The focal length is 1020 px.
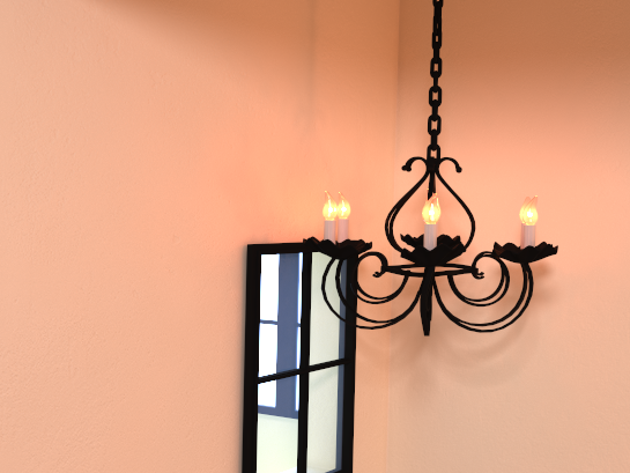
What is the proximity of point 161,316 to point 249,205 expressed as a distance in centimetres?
36

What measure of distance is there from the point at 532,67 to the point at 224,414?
118cm

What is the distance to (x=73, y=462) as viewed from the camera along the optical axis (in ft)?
6.48

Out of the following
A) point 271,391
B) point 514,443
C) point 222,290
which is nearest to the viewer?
point 222,290

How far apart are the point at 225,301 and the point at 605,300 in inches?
37.8

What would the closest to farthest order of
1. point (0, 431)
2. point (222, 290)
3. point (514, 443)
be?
point (0, 431) → point (222, 290) → point (514, 443)

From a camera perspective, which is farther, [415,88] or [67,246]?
[415,88]

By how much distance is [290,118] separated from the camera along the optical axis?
2.48 metres

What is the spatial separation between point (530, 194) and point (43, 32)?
4.35ft

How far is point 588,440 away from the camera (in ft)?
8.48

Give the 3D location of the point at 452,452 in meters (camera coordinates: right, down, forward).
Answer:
(0.38, 0.60, 2.81)

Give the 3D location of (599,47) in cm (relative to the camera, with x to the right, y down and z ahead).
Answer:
(72, -48, 254)

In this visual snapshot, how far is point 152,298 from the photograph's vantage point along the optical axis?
2.12 metres

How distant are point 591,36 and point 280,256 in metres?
0.97

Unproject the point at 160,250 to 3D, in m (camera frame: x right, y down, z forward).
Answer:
(-0.31, 0.03, 2.13)

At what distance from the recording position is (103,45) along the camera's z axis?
1984 mm

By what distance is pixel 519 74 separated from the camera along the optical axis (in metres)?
2.67

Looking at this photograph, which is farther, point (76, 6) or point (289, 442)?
point (289, 442)

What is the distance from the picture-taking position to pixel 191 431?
2241 mm

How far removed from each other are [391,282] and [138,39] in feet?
3.72

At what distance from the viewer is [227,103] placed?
2.28 meters

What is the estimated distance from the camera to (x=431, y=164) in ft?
7.44

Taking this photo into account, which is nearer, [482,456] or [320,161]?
[320,161]
